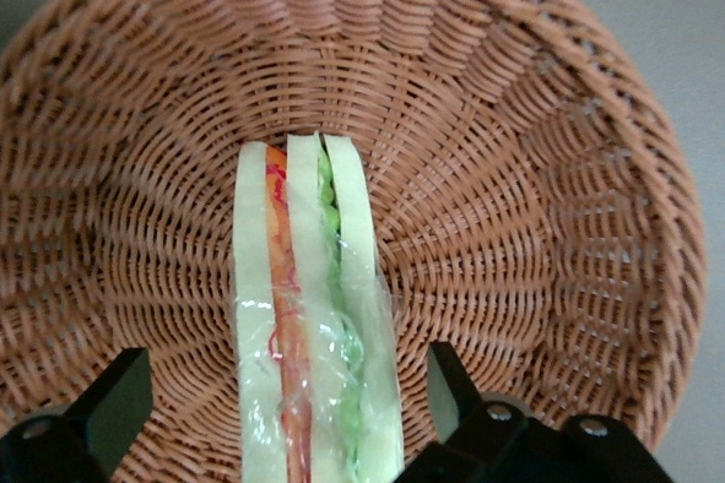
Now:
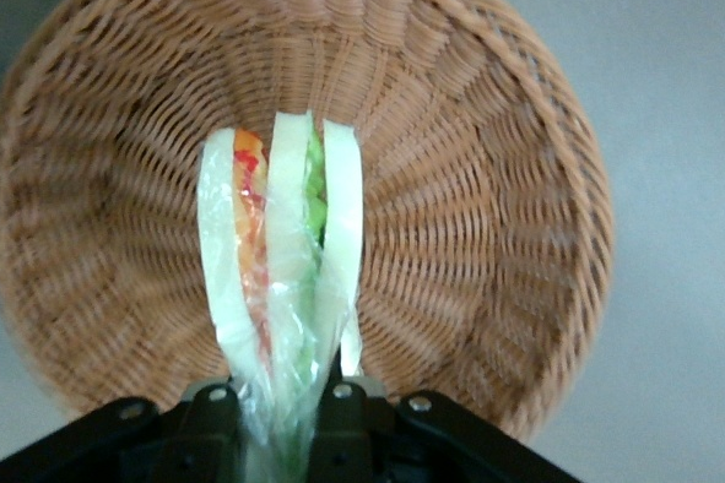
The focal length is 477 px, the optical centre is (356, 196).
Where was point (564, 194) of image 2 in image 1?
[640, 200]
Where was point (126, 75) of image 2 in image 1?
[108, 110]
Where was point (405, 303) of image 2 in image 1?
[453, 339]
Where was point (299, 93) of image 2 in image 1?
[312, 112]
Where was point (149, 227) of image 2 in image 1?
[148, 281]
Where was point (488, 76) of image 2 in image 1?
[534, 71]
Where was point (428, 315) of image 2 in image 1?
[480, 351]
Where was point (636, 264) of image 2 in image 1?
[707, 269]
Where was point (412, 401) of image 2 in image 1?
on the gripper
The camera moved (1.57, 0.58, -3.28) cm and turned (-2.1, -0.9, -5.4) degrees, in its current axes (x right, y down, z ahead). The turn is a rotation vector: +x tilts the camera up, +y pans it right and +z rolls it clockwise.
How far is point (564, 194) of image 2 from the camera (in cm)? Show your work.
Same point in image 1: (640, 200)
Lens distortion: small
With the camera's turn undone = (640, 200) rotated by (2.1, 0.9, 5.4) degrees = (649, 210)
Disparity in x = 649 - 564 = 85 px
Pixels from centre = 649 - 356 = 293 px
Depth = (focal length * move right - pixels from centre * move ahead) / disparity = (477 * 1.57 - 293 * (-3.28)) / 85 = (748.89 - (-961.04)) / 85 = 1709.93 / 85 = 20.1 cm
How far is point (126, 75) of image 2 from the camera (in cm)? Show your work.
Same point in image 1: (108, 110)
Lens distortion: small
With the camera's turn undone = (108, 110) rotated by (2.1, 0.9, 5.4) degrees = (125, 70)
Disparity in y = 70 - 75 = -5 px, too small to triangulate
Depth by eye ~ 23.4 cm
